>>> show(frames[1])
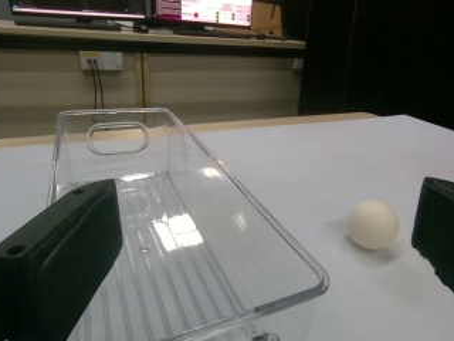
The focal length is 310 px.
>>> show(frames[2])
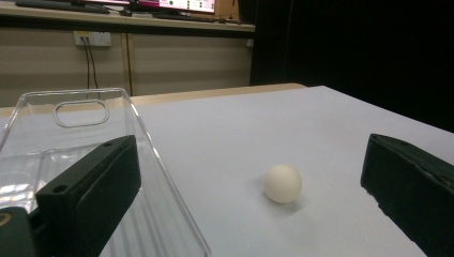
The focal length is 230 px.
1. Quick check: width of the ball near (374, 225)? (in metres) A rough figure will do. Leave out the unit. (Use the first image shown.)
0.04
